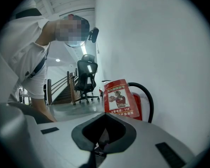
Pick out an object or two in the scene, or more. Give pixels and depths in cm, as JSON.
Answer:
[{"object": "staircase", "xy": [65, 98], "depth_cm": 222.0}, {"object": "office chair", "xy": [87, 77], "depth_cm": 113.9}]

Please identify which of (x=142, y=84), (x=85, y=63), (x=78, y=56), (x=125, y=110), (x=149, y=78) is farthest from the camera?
(x=78, y=56)

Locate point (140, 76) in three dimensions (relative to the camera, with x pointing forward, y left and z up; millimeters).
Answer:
(185, -141, 29)

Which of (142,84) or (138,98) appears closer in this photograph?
(138,98)

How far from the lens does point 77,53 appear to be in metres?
2.309

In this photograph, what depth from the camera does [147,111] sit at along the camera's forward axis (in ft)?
0.531

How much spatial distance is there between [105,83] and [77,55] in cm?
298.2

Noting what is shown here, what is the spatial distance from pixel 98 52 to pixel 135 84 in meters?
1.382

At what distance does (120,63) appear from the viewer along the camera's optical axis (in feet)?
1.104

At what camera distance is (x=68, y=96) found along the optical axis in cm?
230.5

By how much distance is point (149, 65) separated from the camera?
0.443 ft

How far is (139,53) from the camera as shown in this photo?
16.3cm

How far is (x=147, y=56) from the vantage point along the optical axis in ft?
0.437

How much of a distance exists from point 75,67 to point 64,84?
1.642 meters

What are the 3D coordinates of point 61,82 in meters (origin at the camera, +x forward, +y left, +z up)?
(2.755, 2.635, 0.117)

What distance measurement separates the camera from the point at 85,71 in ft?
3.742

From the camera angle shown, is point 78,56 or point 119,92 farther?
point 78,56

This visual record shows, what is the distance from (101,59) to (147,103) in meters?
1.138
